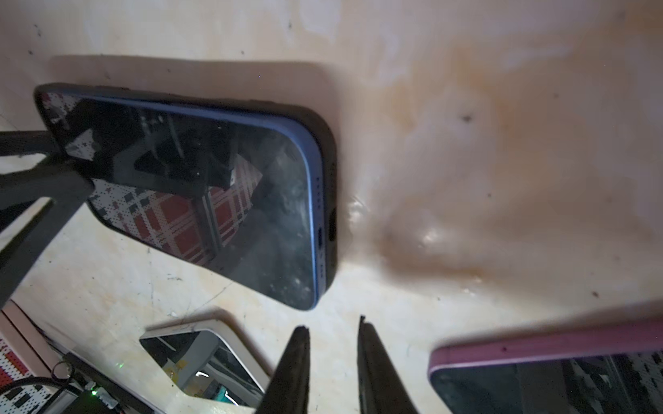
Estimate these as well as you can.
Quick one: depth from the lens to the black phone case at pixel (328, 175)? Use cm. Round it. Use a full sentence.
The black phone case at pixel (328, 175) is at a depth of 8 cm.
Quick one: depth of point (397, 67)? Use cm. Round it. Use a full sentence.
Point (397, 67) is at a depth of 7 cm.
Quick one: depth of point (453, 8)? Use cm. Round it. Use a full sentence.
Point (453, 8) is at a depth of 6 cm.
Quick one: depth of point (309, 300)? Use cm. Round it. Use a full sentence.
Point (309, 300) is at a depth of 11 cm.
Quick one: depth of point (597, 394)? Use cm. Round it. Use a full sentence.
Point (597, 394) is at a depth of 8 cm.
